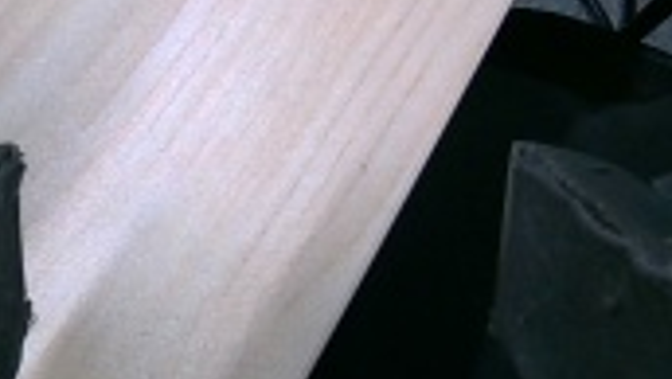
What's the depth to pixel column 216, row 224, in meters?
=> Maybe 0.130 m.
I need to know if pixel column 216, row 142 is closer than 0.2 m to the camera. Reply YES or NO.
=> YES
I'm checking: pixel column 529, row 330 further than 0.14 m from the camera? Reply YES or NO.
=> NO
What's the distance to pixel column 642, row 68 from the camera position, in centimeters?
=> The depth is 39.2 cm.
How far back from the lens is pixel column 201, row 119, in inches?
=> I'd estimate 5.4 in.
